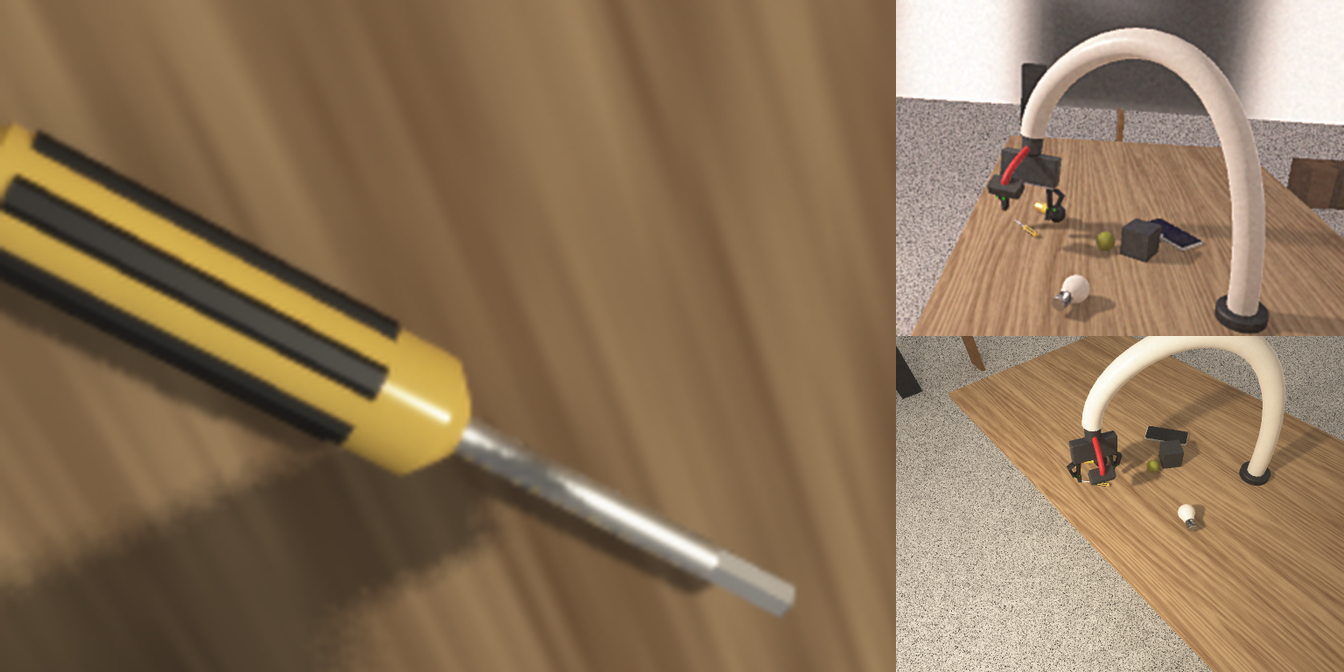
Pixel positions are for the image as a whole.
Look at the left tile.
**quick q: pixel [857, 99] farther from cam than pixel [647, 662]? (yes/no)**
No

**Does pixel [435, 547] or pixel [792, 180] sit farther from the camera?**
pixel [435, 547]

**Report the depth value at the screwdriver at [262, 330]. [millimeters] Number only.**
131

